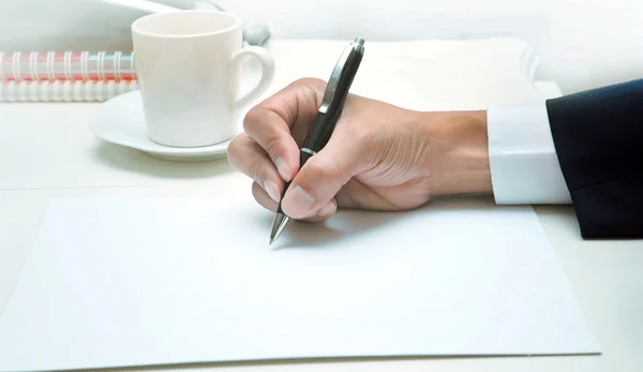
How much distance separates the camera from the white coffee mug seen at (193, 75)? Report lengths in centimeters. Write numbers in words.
Seventy-three centimetres
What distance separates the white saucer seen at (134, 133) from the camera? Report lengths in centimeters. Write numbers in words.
Seventy-seven centimetres
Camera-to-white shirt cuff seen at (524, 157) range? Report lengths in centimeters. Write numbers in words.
Seventy-two centimetres
